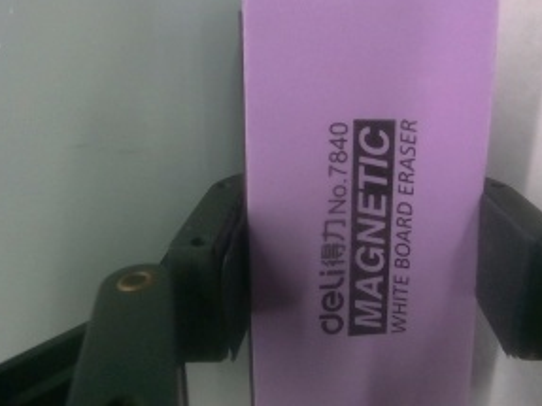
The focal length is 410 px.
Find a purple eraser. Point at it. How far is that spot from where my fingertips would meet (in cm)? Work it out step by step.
Where the fingertips would meet: pixel (352, 206), depth ≈ 11.4 cm
Purple eraser: pixel (369, 23), depth ≈ 7.5 cm
Forward = object depth − fingertip depth = 7.5 − 11.4 = -3.9 cm
Right of the fingertips ≈ 0.0 cm
Down from the fingertips ≈ -3.6 cm
Total distance = √(forward² + right² + down²) = √((-3.9)² + 0.0² + (-3.6)²) = 5.3 cm
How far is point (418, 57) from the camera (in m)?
0.08
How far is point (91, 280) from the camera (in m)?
0.14
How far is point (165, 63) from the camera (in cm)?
13.6
